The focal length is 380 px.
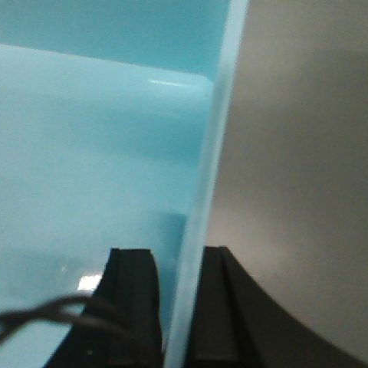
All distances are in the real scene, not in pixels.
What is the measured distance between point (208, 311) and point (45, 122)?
15.1 cm

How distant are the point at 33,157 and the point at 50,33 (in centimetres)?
6.4

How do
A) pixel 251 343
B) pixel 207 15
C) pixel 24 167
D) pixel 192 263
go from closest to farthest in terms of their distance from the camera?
pixel 251 343, pixel 192 263, pixel 207 15, pixel 24 167

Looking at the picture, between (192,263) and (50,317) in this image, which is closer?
(192,263)

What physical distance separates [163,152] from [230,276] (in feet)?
0.385

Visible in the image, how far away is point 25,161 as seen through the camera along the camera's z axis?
0.640 feet

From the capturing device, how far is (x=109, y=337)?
0.076 m

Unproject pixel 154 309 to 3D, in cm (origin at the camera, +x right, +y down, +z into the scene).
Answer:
(-0.7, 2.9, 8.8)

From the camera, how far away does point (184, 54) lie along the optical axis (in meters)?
0.192

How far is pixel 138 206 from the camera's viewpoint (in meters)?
0.198

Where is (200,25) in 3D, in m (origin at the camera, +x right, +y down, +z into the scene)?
(0.007, -0.072, 0.170)

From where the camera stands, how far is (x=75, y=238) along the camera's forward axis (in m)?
0.197

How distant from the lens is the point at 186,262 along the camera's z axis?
96 millimetres

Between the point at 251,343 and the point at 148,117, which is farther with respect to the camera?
the point at 148,117

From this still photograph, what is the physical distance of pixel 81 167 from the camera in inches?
7.75

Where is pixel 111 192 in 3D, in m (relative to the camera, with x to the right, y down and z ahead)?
(-0.038, 0.004, 0.198)

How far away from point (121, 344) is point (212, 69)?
0.157 metres

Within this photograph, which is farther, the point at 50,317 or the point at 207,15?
the point at 50,317

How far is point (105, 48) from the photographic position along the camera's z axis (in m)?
0.195

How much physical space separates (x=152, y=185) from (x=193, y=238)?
9.7 cm

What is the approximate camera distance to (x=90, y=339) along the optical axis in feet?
0.245

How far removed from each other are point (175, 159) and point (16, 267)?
0.332 feet

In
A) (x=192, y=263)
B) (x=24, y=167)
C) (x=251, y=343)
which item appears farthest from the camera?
(x=24, y=167)
